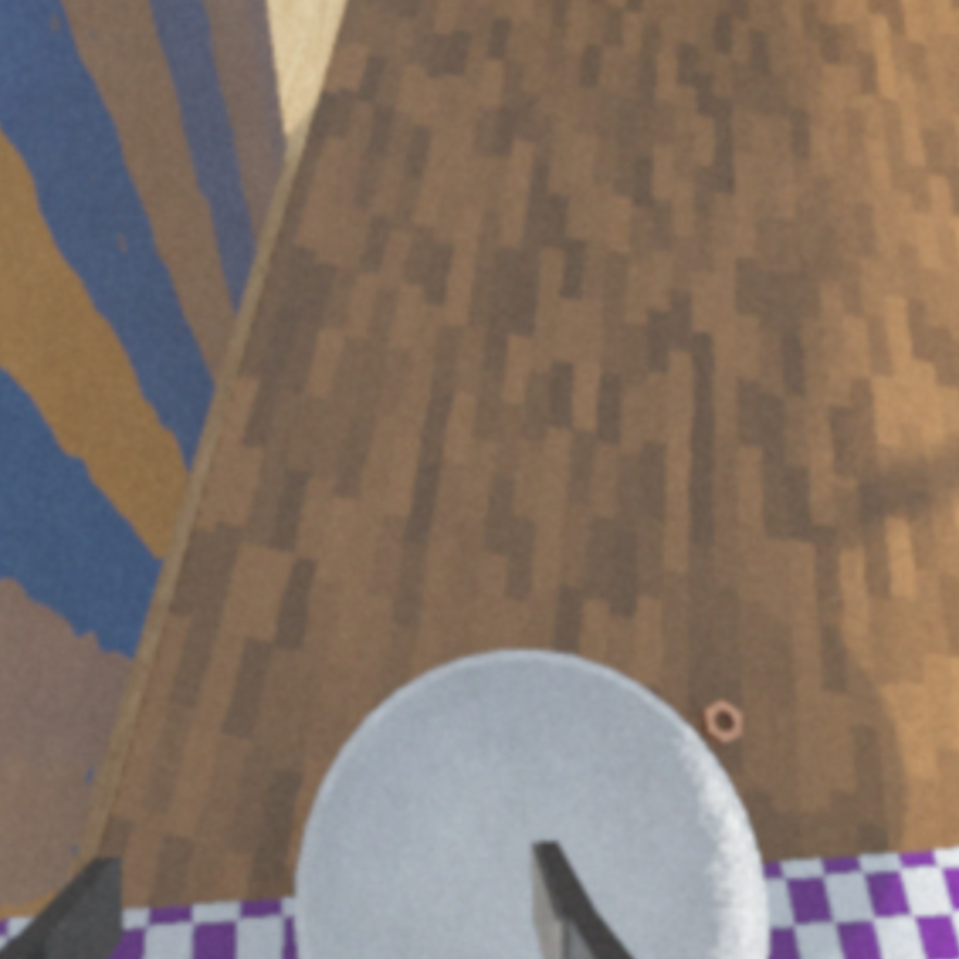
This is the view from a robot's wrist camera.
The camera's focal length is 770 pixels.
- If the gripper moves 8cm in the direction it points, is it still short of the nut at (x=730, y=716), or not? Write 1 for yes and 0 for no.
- 1
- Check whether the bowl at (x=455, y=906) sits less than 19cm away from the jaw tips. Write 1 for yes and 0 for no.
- 1
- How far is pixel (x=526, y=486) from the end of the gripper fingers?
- 198mm
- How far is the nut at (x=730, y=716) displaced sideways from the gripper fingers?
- 137mm right
